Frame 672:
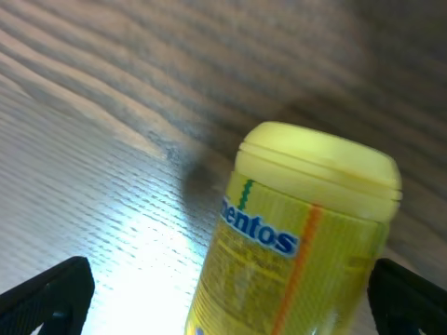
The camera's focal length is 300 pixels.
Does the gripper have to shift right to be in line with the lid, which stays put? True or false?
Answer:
True.
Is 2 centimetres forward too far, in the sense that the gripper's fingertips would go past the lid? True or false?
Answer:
True.
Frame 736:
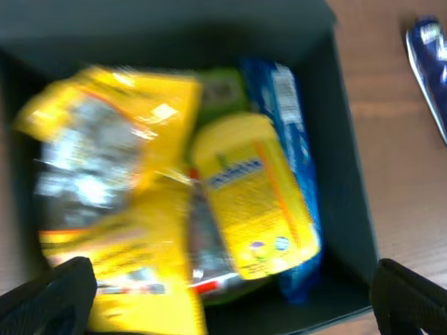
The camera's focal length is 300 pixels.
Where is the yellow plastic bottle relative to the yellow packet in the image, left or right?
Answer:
Right.
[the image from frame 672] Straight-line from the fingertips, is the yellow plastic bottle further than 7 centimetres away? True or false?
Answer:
False.
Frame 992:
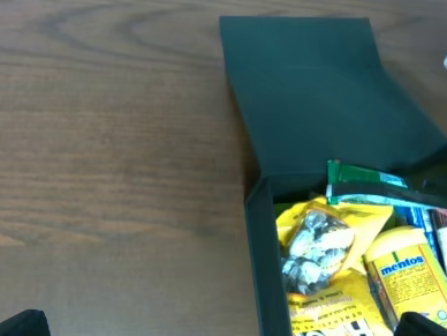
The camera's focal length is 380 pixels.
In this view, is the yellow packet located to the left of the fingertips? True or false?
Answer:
False.
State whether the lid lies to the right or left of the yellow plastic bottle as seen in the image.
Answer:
Left.
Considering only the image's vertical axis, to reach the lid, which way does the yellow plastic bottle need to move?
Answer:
Up.
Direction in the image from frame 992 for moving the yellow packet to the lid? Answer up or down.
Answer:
Up.
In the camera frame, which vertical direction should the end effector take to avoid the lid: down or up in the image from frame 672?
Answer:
Down.
